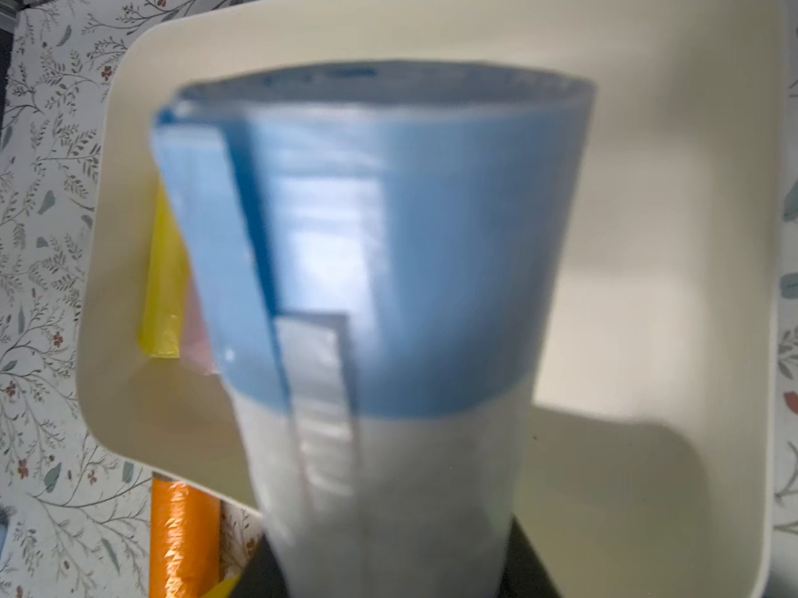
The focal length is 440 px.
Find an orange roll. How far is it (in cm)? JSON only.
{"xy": [182, 509], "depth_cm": 29.3}
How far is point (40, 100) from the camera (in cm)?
47.3
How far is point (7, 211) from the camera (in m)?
0.484
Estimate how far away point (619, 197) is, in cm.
22.8
